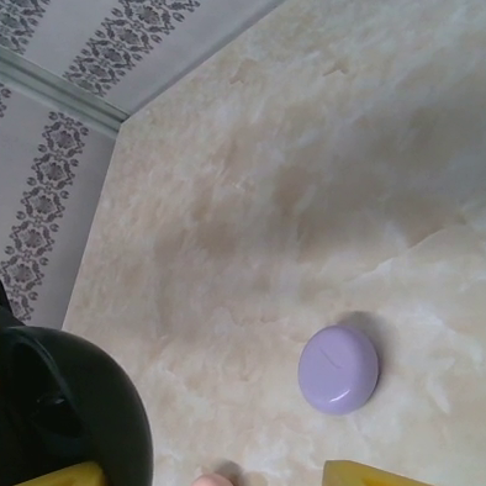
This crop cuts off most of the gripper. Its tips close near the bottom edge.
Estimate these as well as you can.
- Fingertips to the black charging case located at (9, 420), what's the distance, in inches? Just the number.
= 1.6
